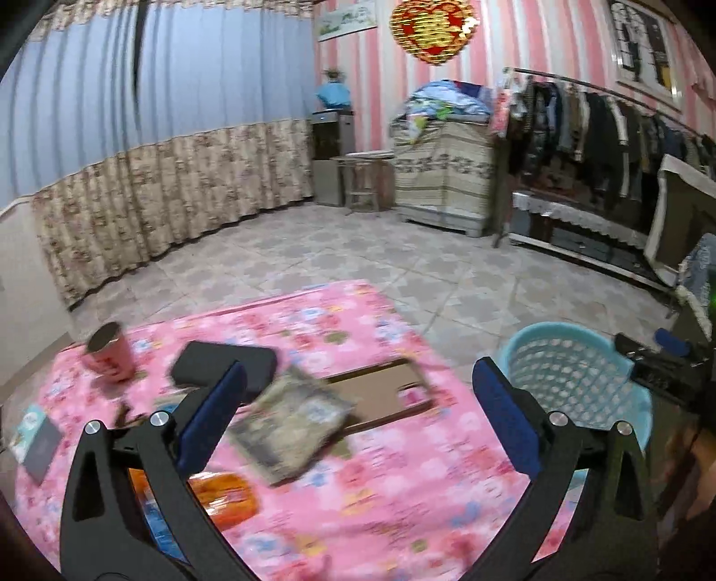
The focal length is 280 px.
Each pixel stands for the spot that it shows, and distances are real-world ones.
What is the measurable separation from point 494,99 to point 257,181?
2.223 m

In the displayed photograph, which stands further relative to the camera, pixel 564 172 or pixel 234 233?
pixel 234 233

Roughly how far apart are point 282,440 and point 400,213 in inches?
87.69

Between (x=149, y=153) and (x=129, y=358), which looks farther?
(x=149, y=153)

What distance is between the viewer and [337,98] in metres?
2.337

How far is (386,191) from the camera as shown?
257.6 cm

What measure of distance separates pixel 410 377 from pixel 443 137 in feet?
6.284

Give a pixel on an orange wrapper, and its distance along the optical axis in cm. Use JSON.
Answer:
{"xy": [223, 494], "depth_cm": 17.2}

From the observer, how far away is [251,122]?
2.175 metres

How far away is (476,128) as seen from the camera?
1.562 m

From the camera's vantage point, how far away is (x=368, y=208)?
264.1cm

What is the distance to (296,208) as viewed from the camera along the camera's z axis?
9.307 feet

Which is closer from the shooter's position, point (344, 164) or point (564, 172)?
point (564, 172)

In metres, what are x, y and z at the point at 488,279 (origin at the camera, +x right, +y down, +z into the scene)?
(0.733, -0.025, 1.431)

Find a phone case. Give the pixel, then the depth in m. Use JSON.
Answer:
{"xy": [380, 395], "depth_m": 0.291}

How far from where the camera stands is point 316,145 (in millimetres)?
2652

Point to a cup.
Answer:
(109,353)

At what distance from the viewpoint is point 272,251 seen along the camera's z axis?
1.852 metres

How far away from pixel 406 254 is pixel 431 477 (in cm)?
159.0

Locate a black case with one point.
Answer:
[223, 364]

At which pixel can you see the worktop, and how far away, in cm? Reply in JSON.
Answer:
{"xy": [358, 491], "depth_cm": 19.2}

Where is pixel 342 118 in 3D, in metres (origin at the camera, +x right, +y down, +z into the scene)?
(-0.157, -1.655, 2.411)
